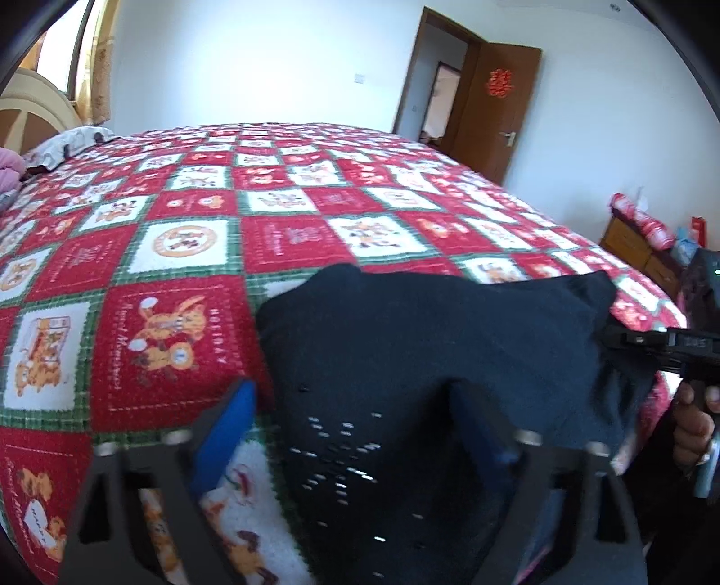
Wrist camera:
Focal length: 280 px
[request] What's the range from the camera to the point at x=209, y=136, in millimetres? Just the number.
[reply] 615
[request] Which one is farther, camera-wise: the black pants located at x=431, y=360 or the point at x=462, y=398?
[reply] black pants located at x=431, y=360
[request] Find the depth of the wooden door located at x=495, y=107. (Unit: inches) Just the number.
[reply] 74.0
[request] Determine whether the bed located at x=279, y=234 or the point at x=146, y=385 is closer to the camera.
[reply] point at x=146, y=385
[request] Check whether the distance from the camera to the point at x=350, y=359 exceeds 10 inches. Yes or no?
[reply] no
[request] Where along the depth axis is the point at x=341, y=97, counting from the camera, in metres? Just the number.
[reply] 1.861
